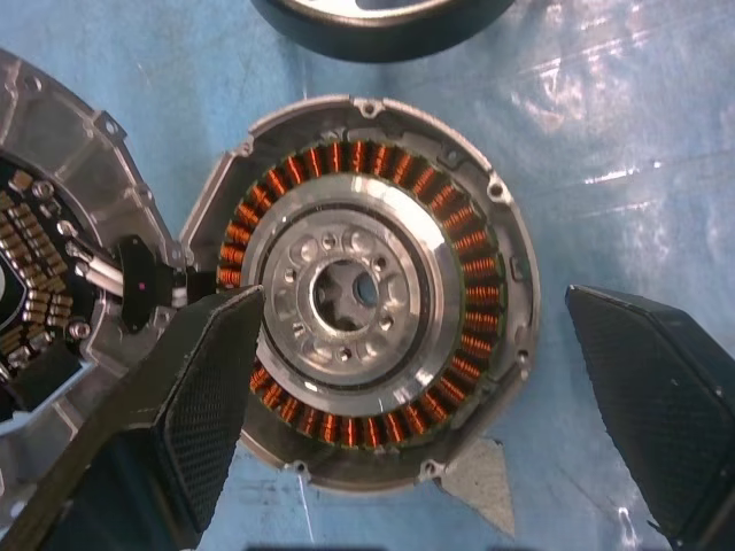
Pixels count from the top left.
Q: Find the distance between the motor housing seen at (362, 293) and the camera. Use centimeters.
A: 12
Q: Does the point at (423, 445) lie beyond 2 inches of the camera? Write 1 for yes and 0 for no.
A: 1
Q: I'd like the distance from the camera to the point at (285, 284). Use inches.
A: 5
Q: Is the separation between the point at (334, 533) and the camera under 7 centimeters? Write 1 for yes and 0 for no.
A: 0
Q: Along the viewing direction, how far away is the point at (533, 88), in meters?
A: 0.12
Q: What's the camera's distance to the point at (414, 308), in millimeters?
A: 110
